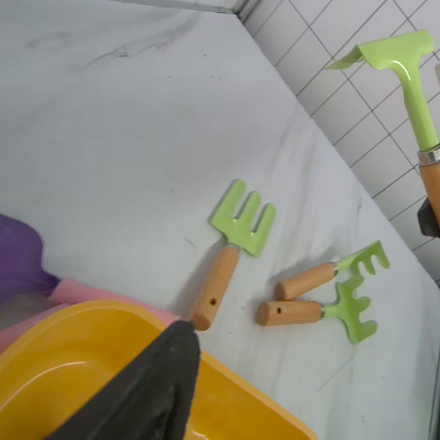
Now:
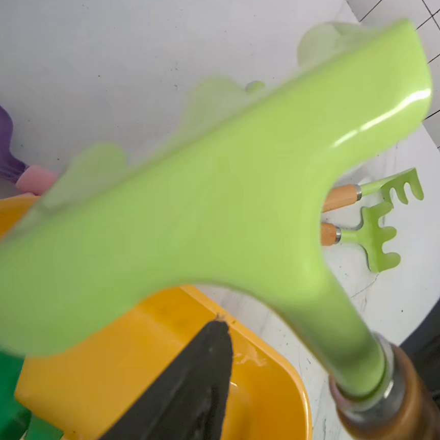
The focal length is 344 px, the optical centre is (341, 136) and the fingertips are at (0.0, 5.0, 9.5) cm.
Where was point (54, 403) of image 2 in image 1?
out of view
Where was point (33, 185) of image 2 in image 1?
[65, 296]
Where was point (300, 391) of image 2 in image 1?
[311, 438]
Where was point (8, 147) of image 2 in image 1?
[41, 264]
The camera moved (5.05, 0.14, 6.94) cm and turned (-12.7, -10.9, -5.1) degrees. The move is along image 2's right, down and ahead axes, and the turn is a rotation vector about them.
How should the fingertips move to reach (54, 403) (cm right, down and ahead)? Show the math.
In image 1: out of view, so can't triangulate
Depth ≈ 20.4 cm
Right of the camera ≈ -17.2 cm
Down from the camera ≈ 14.9 cm
From the fingertips = (right, down, depth) - fingertips = (-17.2, 14.9, 20.4) - (0.0, 5.0, 9.5) = (-17.2, 9.9, 10.9) cm
Between the fingers? no
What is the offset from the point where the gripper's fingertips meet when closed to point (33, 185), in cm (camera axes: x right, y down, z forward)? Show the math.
In image 1: (65, 296)
Lens distortion: small
Without the rotation = (65, 296) rotated by (12.7, 10.9, 5.1) degrees = (164, 180)
Parallax in x = 164 - 33 = 131 px
Pixels from centre = 164 - 341 = -177 px
Depth = (focal length × move right - pixels from centre × move ahead) / parallax = (344 × 5.05 - (-177) × 6.94) / 131 = (1737.2 - (-1228.38)) / 131 = 2965.58 / 131 = 22.6 cm
Right of the camera ≈ -20.4 cm
Down from the camera ≈ 3.0 cm
From the fingertips = (right, down, depth) - fingertips = (-20.4, 3.0, 22.6) - (0.0, 5.0, 9.5) = (-20.4, -2.0, 13.1) cm
Between the fingers? no
